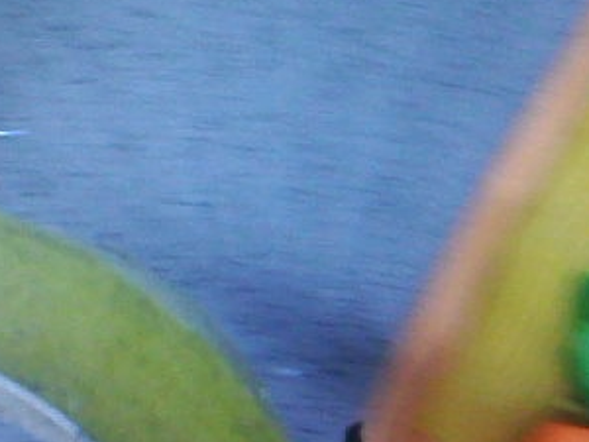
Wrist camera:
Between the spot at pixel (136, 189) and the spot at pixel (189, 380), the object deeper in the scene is the spot at pixel (136, 189).
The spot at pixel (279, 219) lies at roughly 30.8 centimeters from the camera.
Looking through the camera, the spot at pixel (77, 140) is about 31.2 centimeters away.
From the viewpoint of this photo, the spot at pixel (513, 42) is 33.0 centimeters away.
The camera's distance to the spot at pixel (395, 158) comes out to 31.6 centimeters.
